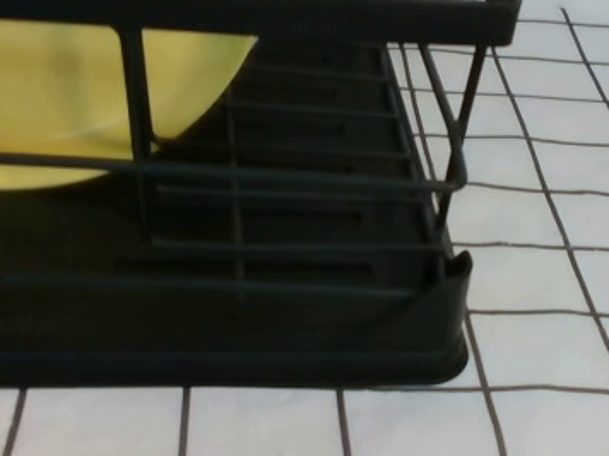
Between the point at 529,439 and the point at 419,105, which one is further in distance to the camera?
the point at 419,105

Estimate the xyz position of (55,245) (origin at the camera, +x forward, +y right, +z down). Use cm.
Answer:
(34.5, -8.1, 0.6)

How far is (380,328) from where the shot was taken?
326 millimetres

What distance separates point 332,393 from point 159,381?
0.174 feet

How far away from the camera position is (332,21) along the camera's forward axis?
0.257m

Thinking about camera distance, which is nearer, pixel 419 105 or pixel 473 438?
pixel 473 438

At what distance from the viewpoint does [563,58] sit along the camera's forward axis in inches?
20.59

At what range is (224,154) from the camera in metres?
0.390

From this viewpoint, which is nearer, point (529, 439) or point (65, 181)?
point (529, 439)

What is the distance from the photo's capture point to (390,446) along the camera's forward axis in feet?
1.002

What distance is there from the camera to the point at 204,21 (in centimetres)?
25.4

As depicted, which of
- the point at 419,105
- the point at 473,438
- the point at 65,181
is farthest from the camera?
the point at 419,105

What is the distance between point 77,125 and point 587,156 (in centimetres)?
21.8

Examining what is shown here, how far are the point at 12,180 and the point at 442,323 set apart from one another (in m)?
0.153

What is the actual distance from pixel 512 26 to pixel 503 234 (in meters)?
0.144

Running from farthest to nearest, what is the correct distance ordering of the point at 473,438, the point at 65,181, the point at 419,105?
the point at 419,105 > the point at 65,181 > the point at 473,438

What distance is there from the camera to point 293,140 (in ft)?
1.324

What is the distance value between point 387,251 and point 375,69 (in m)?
0.127

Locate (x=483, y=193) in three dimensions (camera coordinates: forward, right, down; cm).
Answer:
(42.0, 7.3, -1.4)

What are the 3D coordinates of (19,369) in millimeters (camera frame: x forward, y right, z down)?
(309, -84, 42)

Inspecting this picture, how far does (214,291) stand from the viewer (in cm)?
32.9

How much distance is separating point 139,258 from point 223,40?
0.086m

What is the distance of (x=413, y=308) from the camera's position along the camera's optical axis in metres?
0.329
